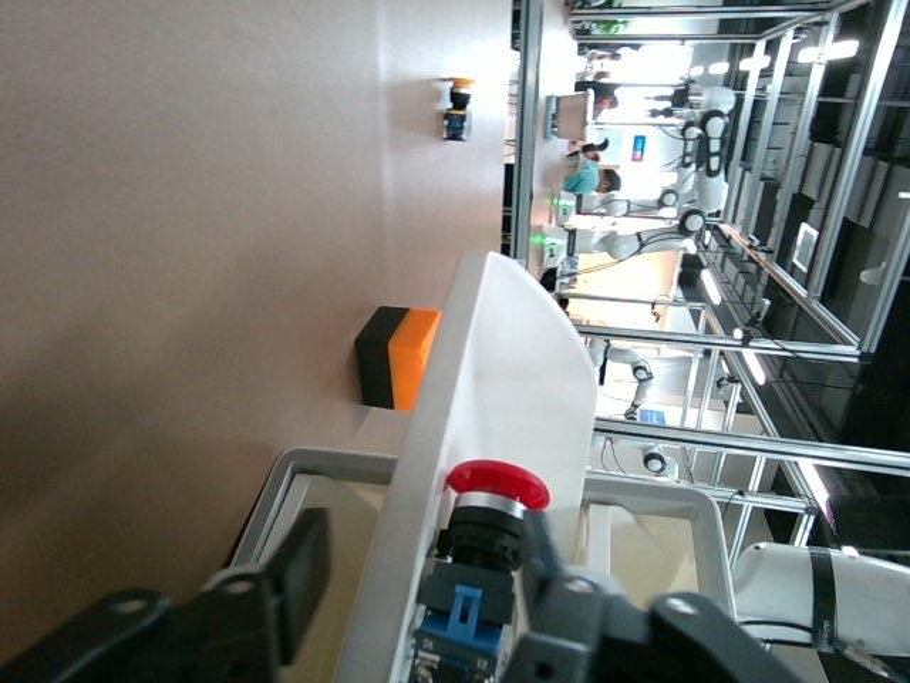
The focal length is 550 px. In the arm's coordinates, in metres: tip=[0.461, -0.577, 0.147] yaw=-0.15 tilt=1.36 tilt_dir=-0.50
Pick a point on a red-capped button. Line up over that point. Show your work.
Red-capped button: at (498, 477)
Where the gripper would land: (424, 556)
Offset right in the picture ≈ 0.030 m
Offset up in the picture ≈ 0.010 m
Picture right, in the arm's axes = (cos(yaw), sin(yaw)) = (cos(-0.15), sin(-0.15)) = (0.989, -0.149)
Picture up, in the arm's axes = (-sin(yaw), cos(yaw)) = (0.149, 0.989)
Move = offset right × picture right + offset up × picture up = 0.030 × (0.989, -0.149) + 0.010 × (0.149, 0.989) = (0.031, 0.005) m
New position = tip + move = (0.461, -0.577) + (0.031, 0.005) = (0.492, -0.572) m
Distance to move = √(0.031² + 0.005²) = 0.031 m
Lined up before moving (within 0.02 m)? 0.031 ≥ 0.02, so no
